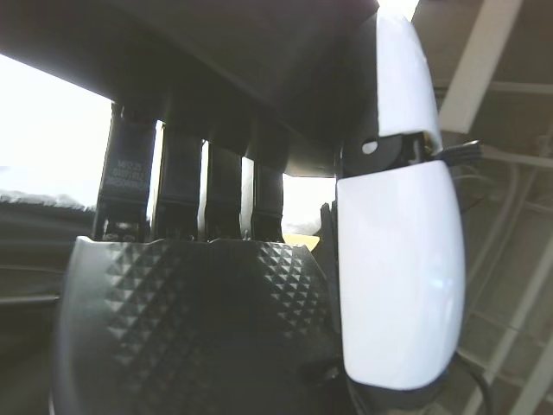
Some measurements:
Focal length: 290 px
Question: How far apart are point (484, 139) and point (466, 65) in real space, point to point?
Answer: 0.45 meters.

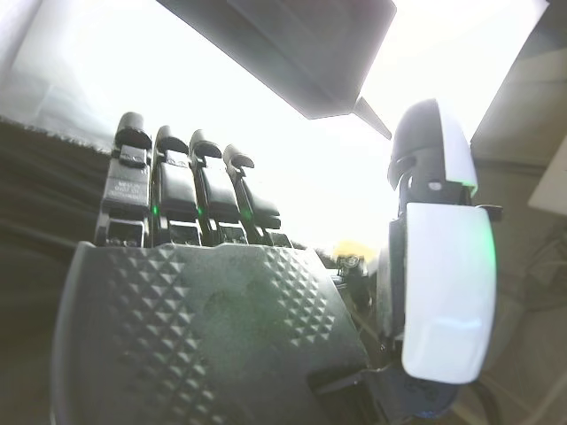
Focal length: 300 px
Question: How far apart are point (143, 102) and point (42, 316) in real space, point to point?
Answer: 0.39 meters.

